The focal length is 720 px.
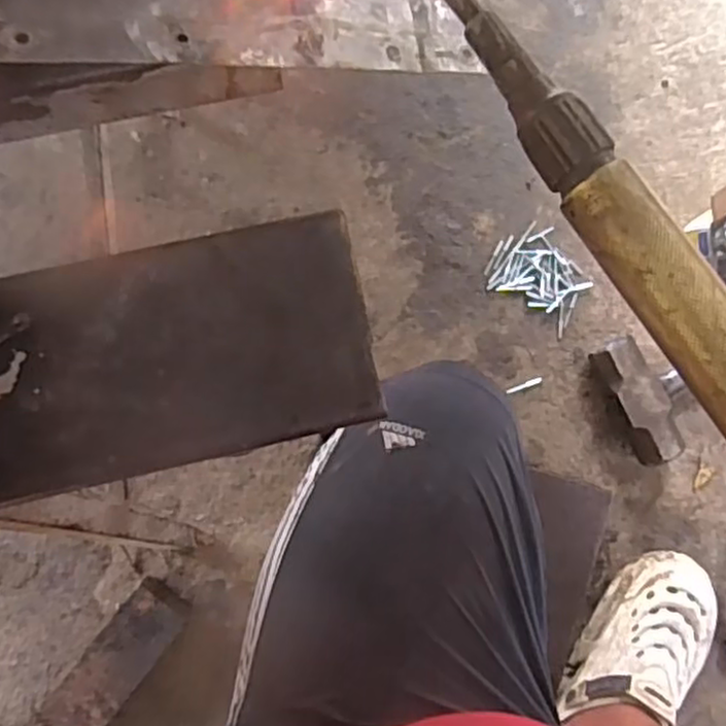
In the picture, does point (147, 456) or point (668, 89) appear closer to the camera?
point (147, 456)

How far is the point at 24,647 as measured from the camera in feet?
2.642

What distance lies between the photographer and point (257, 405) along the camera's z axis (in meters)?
0.319

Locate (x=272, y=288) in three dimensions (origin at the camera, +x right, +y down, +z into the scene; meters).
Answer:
(-0.039, -0.033, 0.319)

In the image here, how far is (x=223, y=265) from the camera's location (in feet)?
1.053

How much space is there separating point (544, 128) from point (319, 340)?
0.442 ft

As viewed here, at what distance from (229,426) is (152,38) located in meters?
0.170

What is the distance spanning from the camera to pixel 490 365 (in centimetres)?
83.8

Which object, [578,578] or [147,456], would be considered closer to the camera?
[147,456]

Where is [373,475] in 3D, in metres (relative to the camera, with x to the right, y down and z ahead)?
(0.008, 0.078, 0.504)

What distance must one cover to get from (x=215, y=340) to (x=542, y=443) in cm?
59.6

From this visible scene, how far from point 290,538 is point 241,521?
31.9cm

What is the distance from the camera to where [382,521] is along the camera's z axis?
487 mm

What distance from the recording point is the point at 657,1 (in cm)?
84.3

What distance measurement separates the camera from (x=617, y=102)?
2.772ft

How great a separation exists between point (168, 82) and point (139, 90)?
0.046ft

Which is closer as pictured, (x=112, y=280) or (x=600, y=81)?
(x=112, y=280)

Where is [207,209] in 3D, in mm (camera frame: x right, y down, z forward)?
(-179, -179, 839)

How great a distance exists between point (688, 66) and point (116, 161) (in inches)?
27.12

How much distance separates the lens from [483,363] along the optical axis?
83.8cm

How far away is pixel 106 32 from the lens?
30.5cm
